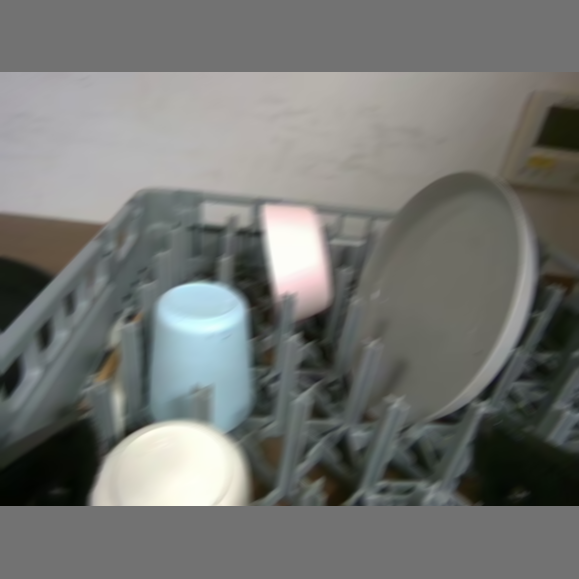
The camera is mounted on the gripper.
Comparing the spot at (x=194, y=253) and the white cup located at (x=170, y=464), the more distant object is the spot at (x=194, y=253).
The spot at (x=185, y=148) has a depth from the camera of 56.8 centimetres.
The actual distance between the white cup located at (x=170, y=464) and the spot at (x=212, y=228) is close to 36.6 centimetres.
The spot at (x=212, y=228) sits 48.0 centimetres from the camera.
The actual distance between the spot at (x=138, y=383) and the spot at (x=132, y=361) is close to 1.9 centimetres.
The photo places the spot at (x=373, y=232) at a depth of 46.5 centimetres.
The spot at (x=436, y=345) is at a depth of 27.9 centimetres.
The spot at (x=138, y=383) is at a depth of 26.9 centimetres.
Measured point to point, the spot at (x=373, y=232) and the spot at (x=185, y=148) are 30.5 centimetres apart.
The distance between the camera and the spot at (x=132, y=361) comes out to 26.0 centimetres.
